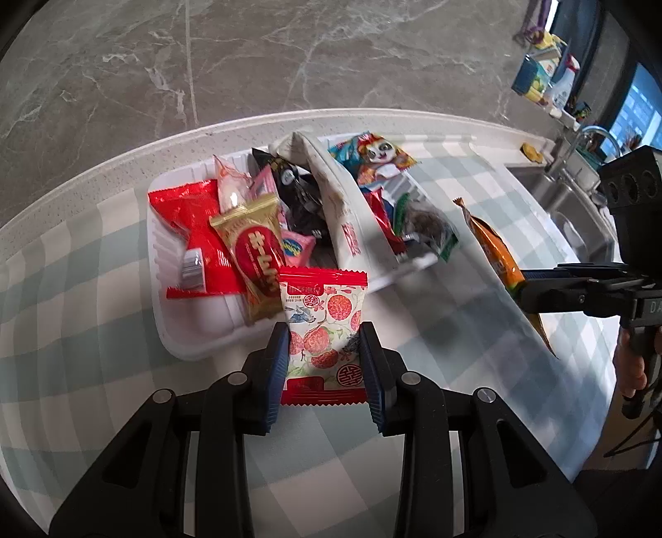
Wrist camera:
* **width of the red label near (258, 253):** 3.1 cm
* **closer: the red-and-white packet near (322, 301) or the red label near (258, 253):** The red-and-white packet
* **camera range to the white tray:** 17.3 cm
